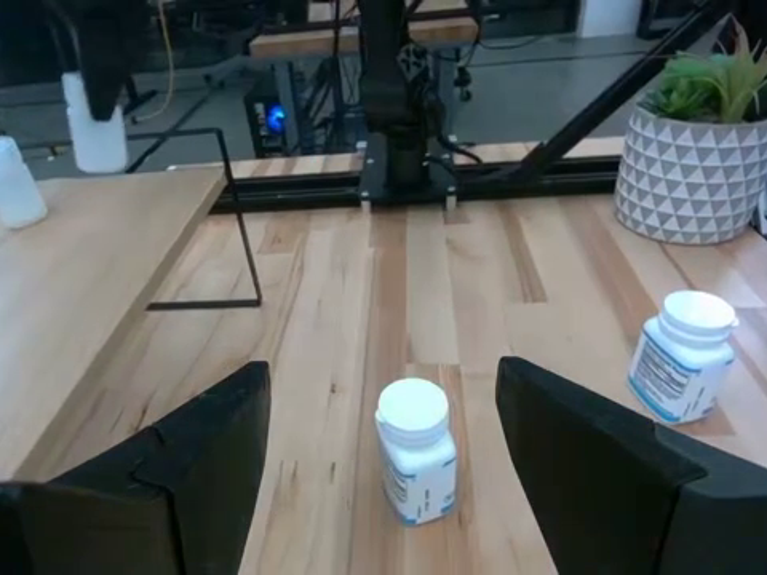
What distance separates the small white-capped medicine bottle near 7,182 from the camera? Roughly 37.2 centimetres.
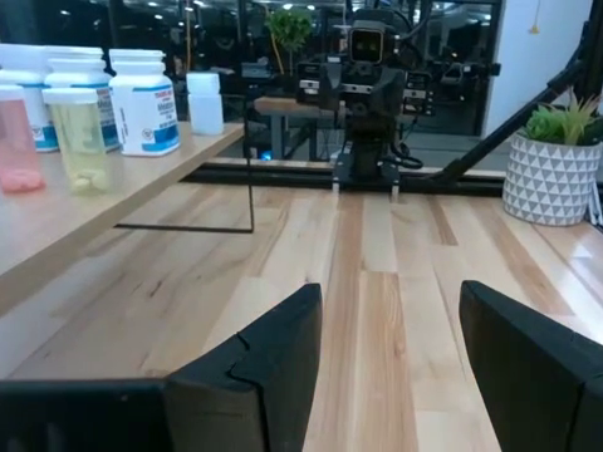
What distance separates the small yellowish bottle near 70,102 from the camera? Roughly 22.7 centimetres.
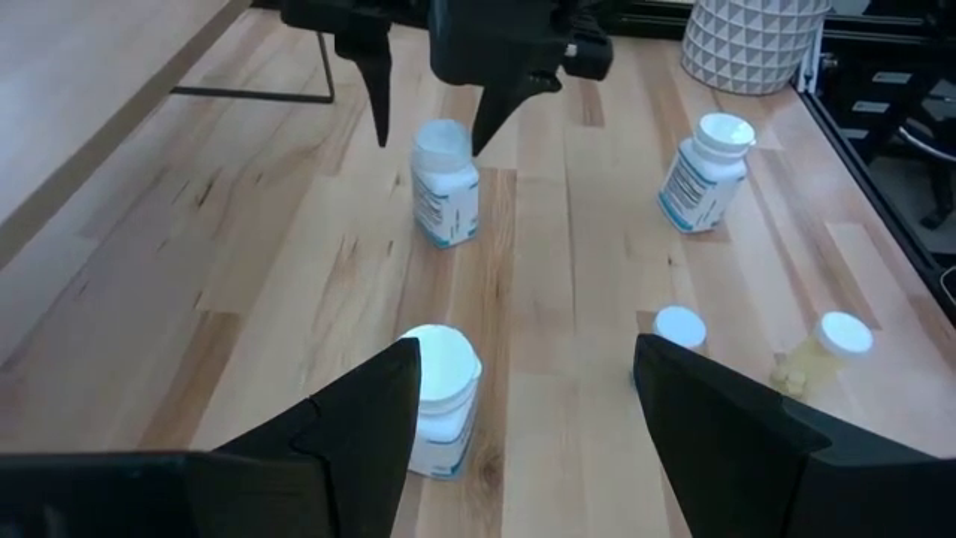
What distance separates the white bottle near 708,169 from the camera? Roughly 35.6 centimetres.
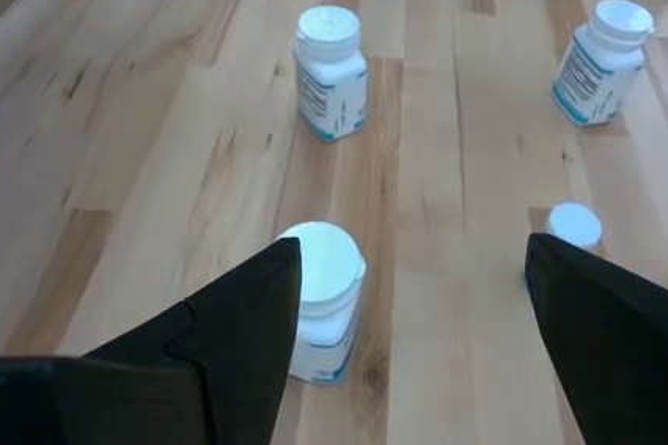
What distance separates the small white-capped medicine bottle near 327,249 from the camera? Roughly 21.8 centimetres.
